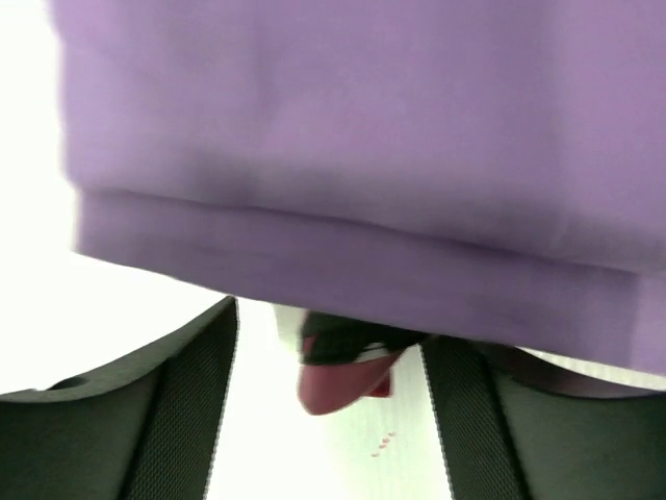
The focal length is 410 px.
**Question:** Given the dark-and-red scrap located at (343, 380) and the spot at pixel (419, 365), return the one farther from the camera.
**Answer:** the spot at pixel (419, 365)

**Question:** How far does the spot at pixel (372, 369) lie from the point of view of this shot? [cm]
**Answer:** 12.4 cm

**Question:** Does the camera see the spot at pixel (22, 382) at a greater distance than the spot at pixel (160, 389)? True or false?
**Answer:** true

**Question:** Which is farther from the spot the photo was taken from, the spot at pixel (180, 451) or the spot at pixel (32, 185)?
**Answer:** the spot at pixel (32, 185)

**Question:** How far back from the lens is the spot at pixel (518, 350)? [cm]
**Answer:** 9.4 cm

